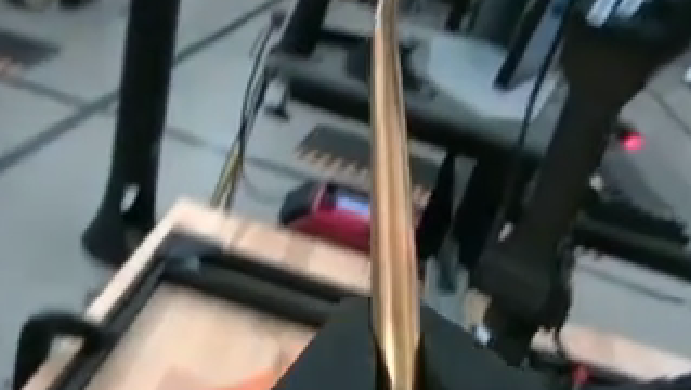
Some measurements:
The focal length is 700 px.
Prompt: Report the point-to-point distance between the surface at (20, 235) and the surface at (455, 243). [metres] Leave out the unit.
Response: 1.70

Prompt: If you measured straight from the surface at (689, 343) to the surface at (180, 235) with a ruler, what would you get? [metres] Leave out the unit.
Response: 2.52

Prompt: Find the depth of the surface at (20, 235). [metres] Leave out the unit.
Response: 2.18

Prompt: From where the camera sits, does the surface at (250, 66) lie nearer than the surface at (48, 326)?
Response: no

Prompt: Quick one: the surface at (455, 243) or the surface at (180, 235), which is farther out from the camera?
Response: surface at (455, 243)

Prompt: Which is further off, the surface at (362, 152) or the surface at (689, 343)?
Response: surface at (362, 152)

